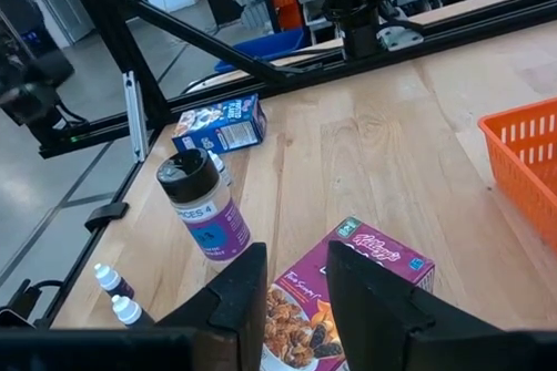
Dragging the orange bin located at [550, 136] to the right in the image: away from the centre or toward the centre?
Away from the centre.
When adding a border on one side to centre the orange bin located at [550, 136], which side is left without a border, left or right?
Left.
